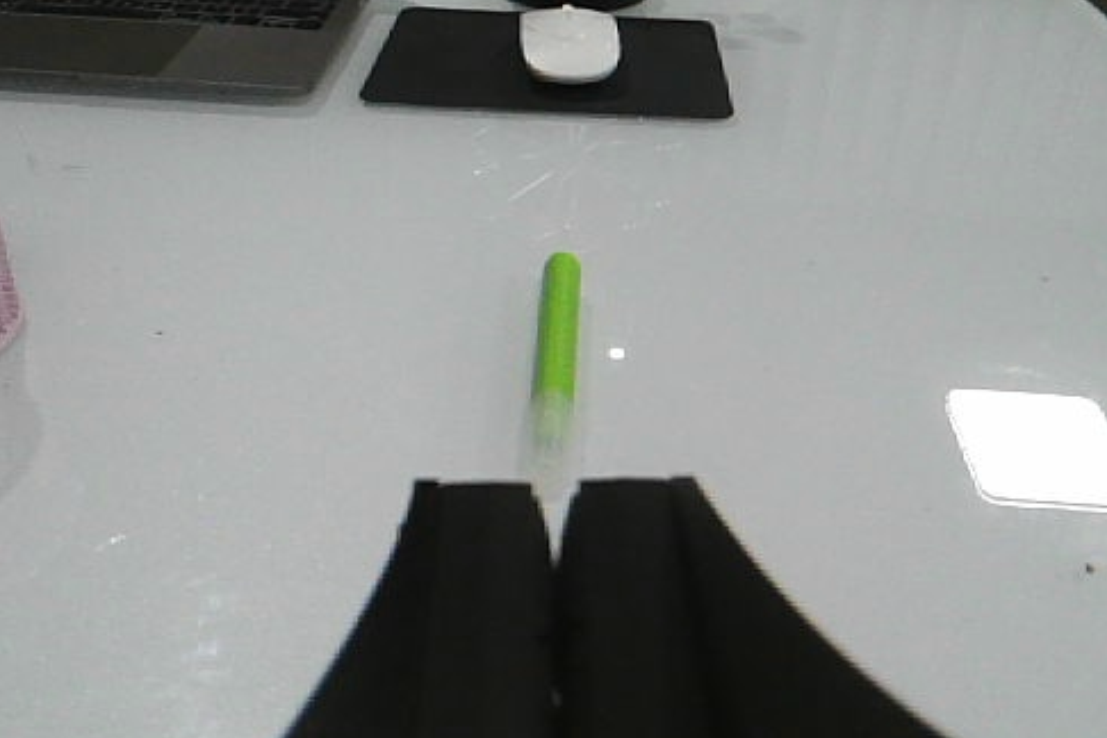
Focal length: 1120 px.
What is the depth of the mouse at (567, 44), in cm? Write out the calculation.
True span ≈ 5.6 cm
Endpoints: (520, 44), (618, 44)
Span in pixels = 618 − 520 = 98 px
Depth = focal length × true span / span in pixels = 1120 × 5.6 / 98 = 64.0 cm
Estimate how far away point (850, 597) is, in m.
0.325
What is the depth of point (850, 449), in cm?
38.1
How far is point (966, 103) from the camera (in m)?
0.644
